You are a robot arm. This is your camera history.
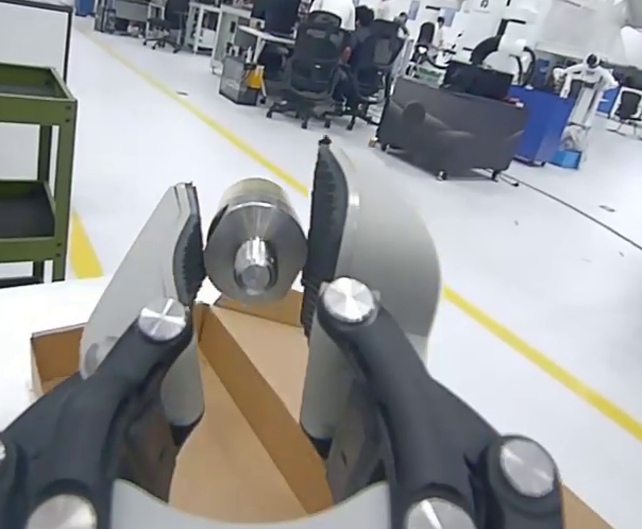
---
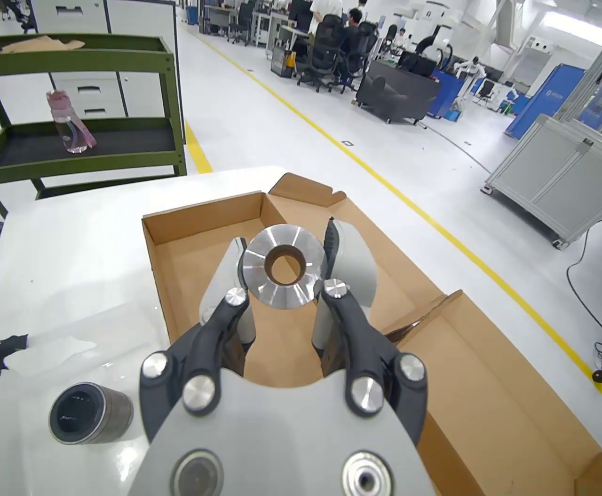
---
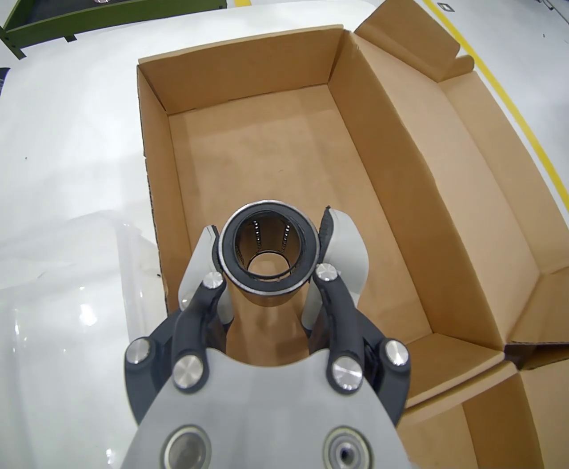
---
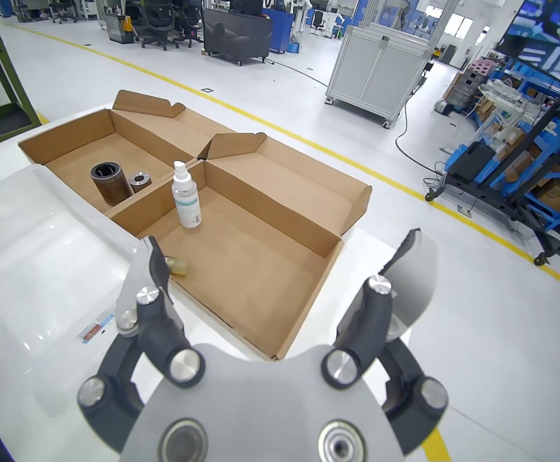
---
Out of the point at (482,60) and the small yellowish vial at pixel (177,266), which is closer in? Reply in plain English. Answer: The closer one is the small yellowish vial at pixel (177,266).
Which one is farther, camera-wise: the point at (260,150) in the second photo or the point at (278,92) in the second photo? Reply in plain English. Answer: That's the point at (278,92) in the second photo.
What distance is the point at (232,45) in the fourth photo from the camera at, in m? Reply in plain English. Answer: Estimated at 2.78 meters.
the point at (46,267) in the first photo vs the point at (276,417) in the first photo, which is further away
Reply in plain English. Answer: The point at (46,267) in the first photo sits farther back.
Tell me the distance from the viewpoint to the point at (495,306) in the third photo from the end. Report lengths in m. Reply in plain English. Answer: The camera is 1.16 meters from the point at (495,306) in the third photo from the end.
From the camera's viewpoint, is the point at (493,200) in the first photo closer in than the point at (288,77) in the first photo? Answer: Yes.
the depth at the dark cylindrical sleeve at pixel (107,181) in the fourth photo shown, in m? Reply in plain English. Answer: 0.36 meters, roughly.
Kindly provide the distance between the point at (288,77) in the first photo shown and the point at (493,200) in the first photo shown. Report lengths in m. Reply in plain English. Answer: About 1.92 meters.
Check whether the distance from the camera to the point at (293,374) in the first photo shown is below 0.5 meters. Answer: No.
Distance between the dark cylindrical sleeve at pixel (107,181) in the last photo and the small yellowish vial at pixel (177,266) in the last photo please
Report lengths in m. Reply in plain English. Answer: They're about 0.20 meters apart.
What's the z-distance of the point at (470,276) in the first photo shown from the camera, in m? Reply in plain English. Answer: Roughly 2.32 meters.
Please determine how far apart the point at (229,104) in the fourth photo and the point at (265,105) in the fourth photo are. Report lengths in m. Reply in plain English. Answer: It's about 0.38 meters.
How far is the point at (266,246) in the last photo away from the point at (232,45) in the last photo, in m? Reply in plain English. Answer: My estimate is 3.50 meters.
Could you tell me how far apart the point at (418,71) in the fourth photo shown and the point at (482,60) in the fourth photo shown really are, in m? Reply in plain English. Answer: About 2.08 meters.
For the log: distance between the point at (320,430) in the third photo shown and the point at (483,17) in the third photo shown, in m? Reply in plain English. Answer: Straight line: 2.52 meters.
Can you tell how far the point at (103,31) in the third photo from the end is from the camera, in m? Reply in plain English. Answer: I'd estimate 1.08 meters.
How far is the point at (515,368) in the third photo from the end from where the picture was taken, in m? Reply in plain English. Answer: Approximately 0.33 meters.
